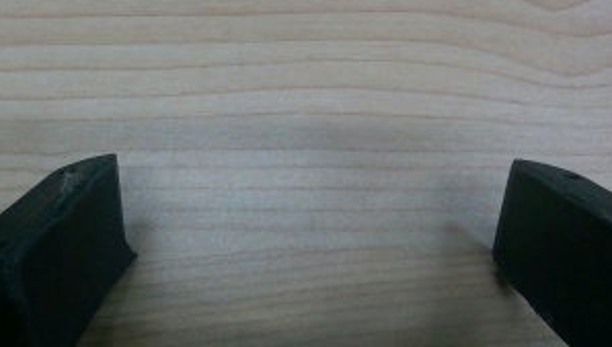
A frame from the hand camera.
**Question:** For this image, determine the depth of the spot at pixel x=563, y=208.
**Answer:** Approx. 7.4 cm.

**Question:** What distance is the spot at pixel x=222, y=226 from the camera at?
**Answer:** Approx. 10.2 cm.

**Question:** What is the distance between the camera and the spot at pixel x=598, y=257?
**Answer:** Approx. 6.8 cm.

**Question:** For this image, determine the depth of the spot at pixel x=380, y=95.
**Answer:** Approx. 12.1 cm.

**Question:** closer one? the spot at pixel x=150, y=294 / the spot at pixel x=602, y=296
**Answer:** The spot at pixel x=602, y=296.

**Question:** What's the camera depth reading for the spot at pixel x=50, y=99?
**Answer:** Approx. 11.3 cm.

